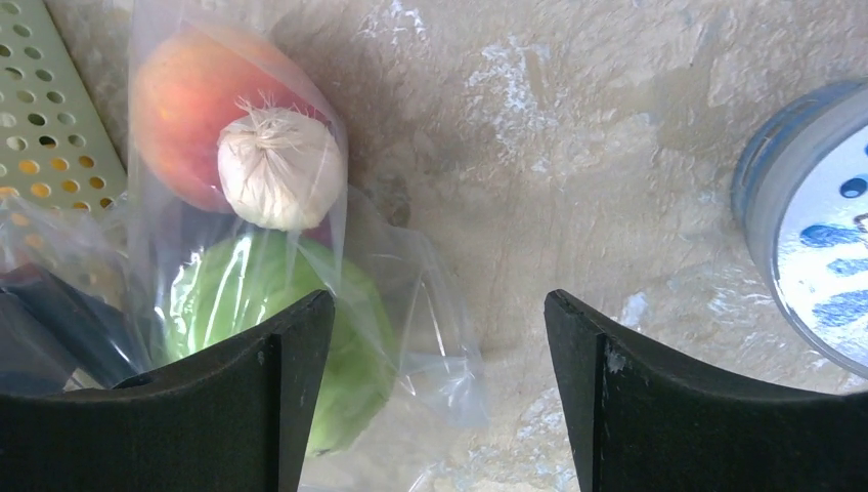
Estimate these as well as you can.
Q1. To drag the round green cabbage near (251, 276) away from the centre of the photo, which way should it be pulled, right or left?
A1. Left.

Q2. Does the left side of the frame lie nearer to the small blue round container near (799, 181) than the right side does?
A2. No.

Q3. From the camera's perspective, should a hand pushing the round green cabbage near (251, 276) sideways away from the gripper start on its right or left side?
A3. Right.

